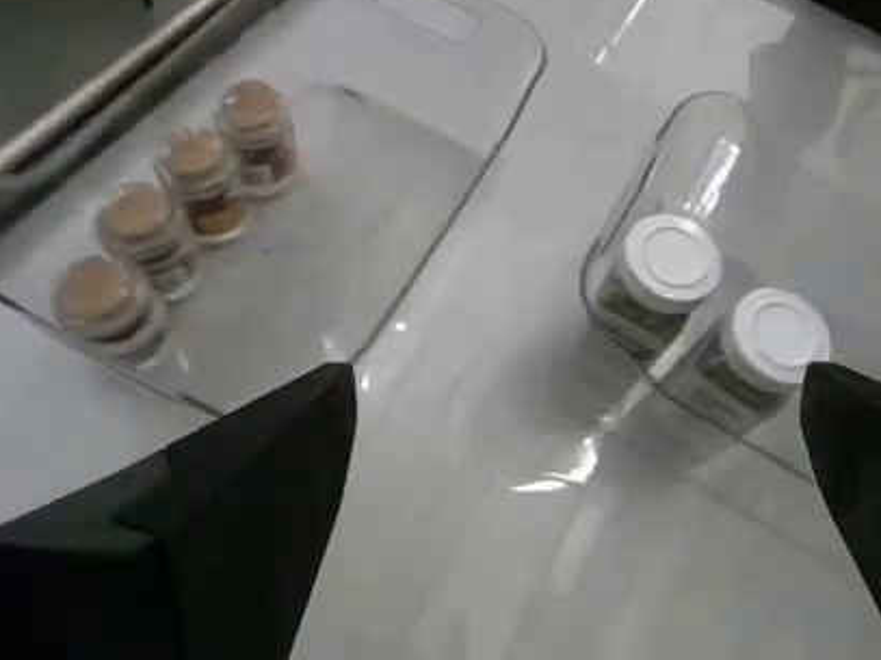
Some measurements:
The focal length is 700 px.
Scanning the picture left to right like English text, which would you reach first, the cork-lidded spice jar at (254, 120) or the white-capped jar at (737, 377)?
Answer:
The cork-lidded spice jar.
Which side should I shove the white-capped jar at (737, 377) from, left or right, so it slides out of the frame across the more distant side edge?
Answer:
Right.
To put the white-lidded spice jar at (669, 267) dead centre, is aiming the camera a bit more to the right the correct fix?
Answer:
Yes.
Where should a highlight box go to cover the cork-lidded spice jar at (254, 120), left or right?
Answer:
Left.
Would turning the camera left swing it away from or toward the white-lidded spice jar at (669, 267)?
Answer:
Away from.
